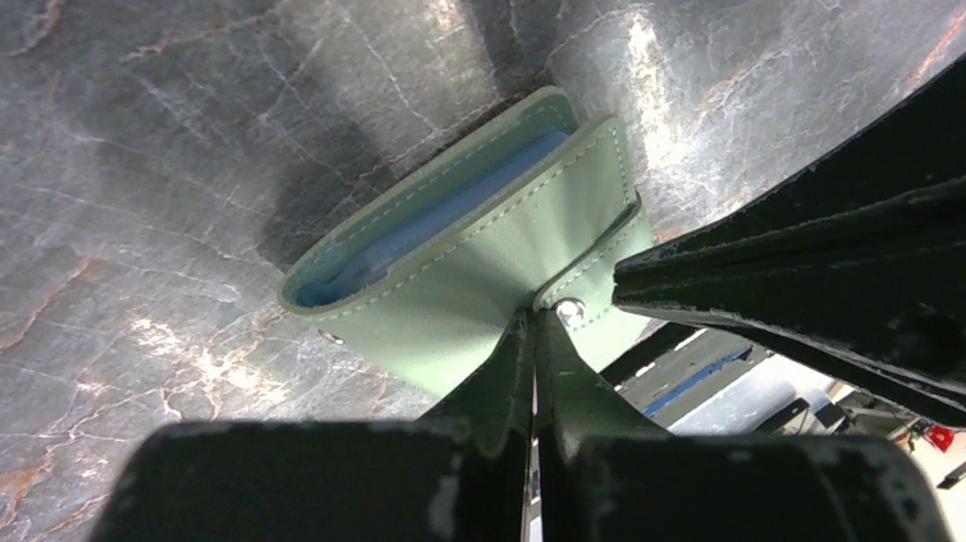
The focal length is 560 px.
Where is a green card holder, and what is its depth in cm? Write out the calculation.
Location: (531, 251)
Endpoints: (371, 361), (634, 186)
Apparent size = sqrt((634 - 371)^2 + (361 - 186)^2) = 316 px
Actual size: about 7.6 cm
Depth = focal length * actual size / apparent size = 560 * 7.6 / 316 = 13.5 cm
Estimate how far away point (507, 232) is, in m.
0.120
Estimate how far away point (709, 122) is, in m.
0.159
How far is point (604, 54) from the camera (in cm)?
12.1
